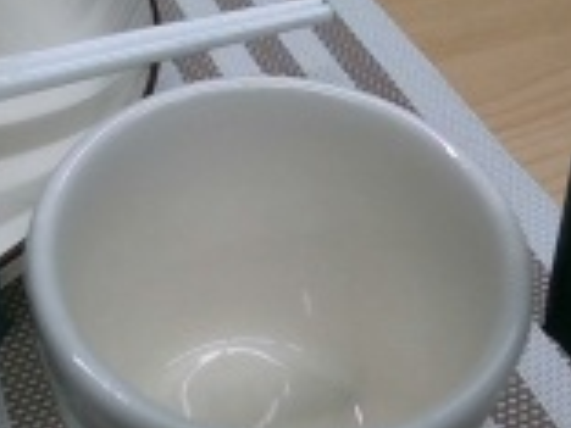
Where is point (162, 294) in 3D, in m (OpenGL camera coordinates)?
(-0.021, -0.014, -0.134)

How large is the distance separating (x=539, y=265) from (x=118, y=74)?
111mm

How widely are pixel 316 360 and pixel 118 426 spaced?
0.216 ft

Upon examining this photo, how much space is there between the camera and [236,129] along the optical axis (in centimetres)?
11.7

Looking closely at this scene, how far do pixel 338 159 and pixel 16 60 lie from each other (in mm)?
84

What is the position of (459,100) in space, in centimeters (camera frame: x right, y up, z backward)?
(4.9, 3.2, -23.1)

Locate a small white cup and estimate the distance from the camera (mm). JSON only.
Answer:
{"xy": [276, 327], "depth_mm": 150}

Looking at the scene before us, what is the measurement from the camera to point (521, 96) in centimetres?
23.4

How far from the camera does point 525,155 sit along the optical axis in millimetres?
218

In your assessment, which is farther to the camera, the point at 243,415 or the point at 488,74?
the point at 488,74

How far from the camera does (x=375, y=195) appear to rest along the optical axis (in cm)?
12.0

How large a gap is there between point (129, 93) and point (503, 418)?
108mm

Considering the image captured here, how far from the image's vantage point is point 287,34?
0.800ft

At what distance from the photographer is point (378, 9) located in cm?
25.7

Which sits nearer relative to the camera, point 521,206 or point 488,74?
point 521,206

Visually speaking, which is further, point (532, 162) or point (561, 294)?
point (532, 162)

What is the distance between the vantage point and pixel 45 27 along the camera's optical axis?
222 mm

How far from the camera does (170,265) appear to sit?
13.0 centimetres
